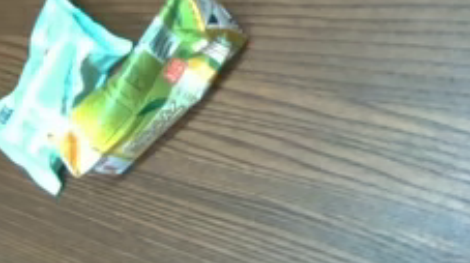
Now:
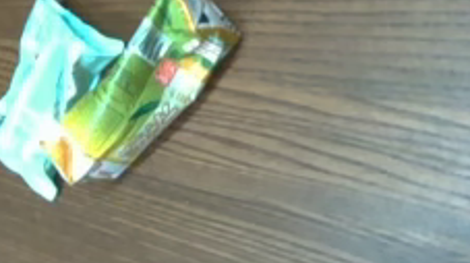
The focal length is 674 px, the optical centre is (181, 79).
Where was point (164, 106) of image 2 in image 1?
[171, 104]
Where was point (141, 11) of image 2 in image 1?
[150, 12]
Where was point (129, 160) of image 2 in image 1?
[134, 156]
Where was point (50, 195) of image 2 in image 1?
[54, 189]
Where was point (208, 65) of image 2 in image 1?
[214, 65]
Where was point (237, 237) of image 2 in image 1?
[237, 234]
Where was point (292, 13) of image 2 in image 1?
[299, 18]
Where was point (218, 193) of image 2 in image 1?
[220, 191]
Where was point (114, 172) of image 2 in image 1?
[119, 168]
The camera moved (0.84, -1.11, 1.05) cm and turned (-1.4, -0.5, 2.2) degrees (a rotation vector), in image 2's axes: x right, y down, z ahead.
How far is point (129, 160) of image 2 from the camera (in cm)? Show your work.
Match in image 1: (134, 156)
Lens distortion: small
Corrected for the turn = (134, 156) rotated by (1.4, 0.5, -2.2) degrees = (143, 141)
Shift in y = 141 − 160 = -19 px
Pixels from centre = 141 − 79 = 62 px
Depth = (focal length × move down − pixels from centre × move ahead) ÷ shift = (674 × (-1.11) − 62 × 1.05) ÷ (-19) = (-748.14 − 65.1) ÷ (-19) = -813.24 ÷ (-19) = 42.8 cm
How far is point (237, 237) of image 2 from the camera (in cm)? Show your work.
Match in image 1: (237, 234)
Lens distortion: small
Corrected for the turn = (237, 234) rotated by (1.4, 0.5, -2.2) degrees = (248, 215)
Shift in y = 215 − 237 = -22 px
Pixels from centre = 215 − 79 = 136 px
Depth = (focal length × move down − pixels from centre × move ahead) ÷ shift = (674 × (-1.11) − 136 × 1.05) ÷ (-22) = (-748.14 − 142.8) ÷ (-22) = -890.94 ÷ (-22) = 40.5 cm
